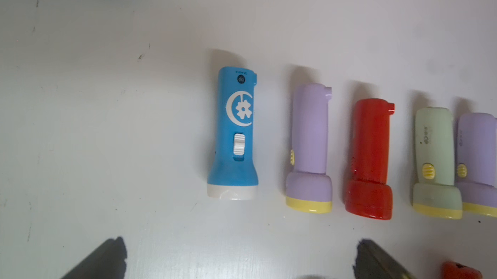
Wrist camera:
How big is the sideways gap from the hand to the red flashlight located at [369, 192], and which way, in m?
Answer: 0.136 metres right
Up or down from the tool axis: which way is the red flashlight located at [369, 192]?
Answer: down
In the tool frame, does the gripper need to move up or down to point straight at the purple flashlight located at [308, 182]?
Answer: down
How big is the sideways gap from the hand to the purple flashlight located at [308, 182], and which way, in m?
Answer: 0.066 metres right
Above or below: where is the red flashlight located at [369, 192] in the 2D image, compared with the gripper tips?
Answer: above
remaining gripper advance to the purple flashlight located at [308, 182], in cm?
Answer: ~11.6 centimetres
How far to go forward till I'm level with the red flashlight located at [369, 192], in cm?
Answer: ~12.6 centimetres
